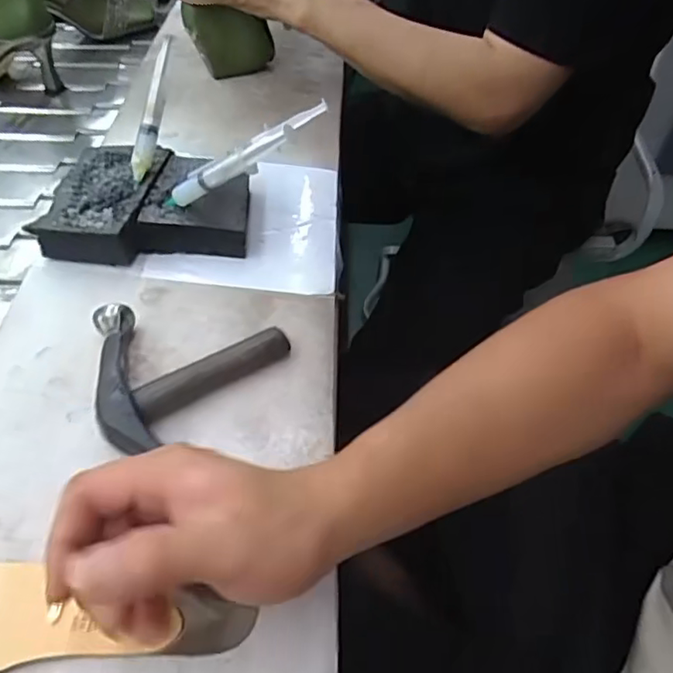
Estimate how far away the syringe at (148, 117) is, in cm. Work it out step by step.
Edge pixels: (169, 35), (136, 182)
Real span: about 13.3 cm
Span in the image = sqrt((169 - 136)^2 + (182 - 35)^2) = 151 px
Focal length: about 590 px
Distance = focal length * real span / span in the image = 590 * 13.3 / 151 = 52.0 cm
